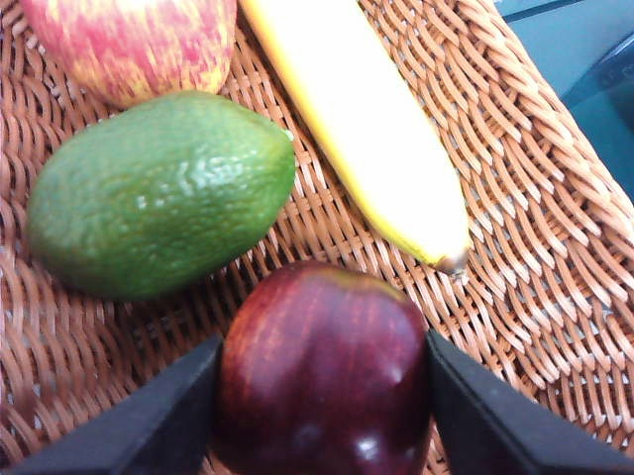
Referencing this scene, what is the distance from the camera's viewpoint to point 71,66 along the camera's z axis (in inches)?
5.71

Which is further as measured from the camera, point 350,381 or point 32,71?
point 32,71

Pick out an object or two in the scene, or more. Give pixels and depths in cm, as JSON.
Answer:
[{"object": "basket", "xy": [555, 267], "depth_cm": 15.5}, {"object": "banana", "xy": [363, 128], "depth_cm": 15.4}, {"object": "apple", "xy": [134, 41], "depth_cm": 13.8}, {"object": "green fruit", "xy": [158, 193], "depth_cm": 12.6}, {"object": "plum", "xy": [323, 370], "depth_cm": 9.6}]

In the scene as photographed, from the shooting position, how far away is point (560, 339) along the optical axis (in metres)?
0.158

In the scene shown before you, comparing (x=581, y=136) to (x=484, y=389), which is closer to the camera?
(x=484, y=389)

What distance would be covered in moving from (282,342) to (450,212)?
0.076 m

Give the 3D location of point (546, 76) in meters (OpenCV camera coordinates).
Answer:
(0.113, -0.082, 0.230)

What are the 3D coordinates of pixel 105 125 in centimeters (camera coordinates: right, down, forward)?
(-6.4, -3.3, 13.2)

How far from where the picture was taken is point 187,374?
9.8 cm

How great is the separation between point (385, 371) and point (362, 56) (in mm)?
113

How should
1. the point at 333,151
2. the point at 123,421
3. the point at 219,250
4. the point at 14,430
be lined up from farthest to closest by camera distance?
the point at 333,151 > the point at 219,250 > the point at 14,430 > the point at 123,421

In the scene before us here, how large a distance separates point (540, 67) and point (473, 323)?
5.60 inches

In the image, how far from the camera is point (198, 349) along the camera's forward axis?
11.1 centimetres

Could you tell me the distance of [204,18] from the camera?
0.145m

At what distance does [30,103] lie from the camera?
172 millimetres

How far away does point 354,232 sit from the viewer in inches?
7.12

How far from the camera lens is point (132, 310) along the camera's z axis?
16.0 centimetres

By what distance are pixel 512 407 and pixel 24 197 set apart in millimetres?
155
